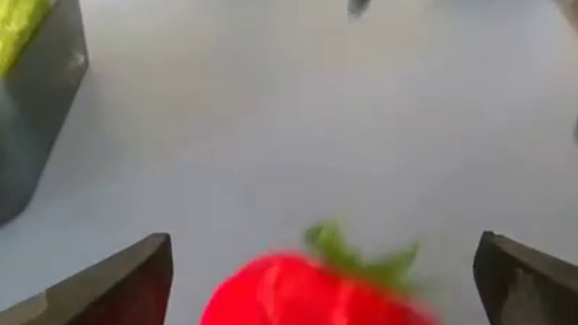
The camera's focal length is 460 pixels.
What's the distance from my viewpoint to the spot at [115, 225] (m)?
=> Roughly 0.209 m.
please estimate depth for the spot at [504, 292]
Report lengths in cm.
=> Roughly 9.4 cm.
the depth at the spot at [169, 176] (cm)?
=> Roughly 23.5 cm.
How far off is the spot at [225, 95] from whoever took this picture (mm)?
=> Roughly 295 mm.
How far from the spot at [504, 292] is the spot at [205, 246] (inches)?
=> Roughly 5.3 in.
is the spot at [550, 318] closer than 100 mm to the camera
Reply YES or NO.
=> YES.
